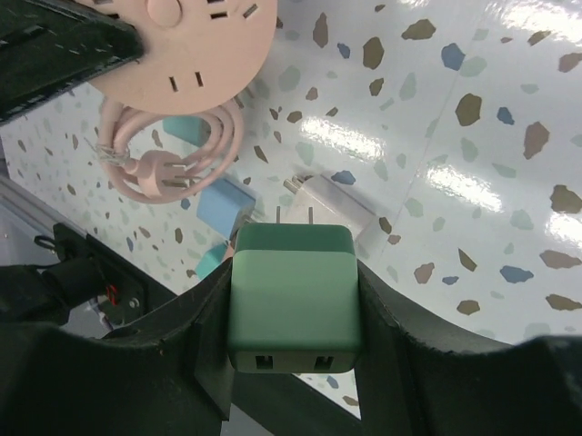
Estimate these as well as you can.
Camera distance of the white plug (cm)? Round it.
26

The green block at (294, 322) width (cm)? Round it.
4

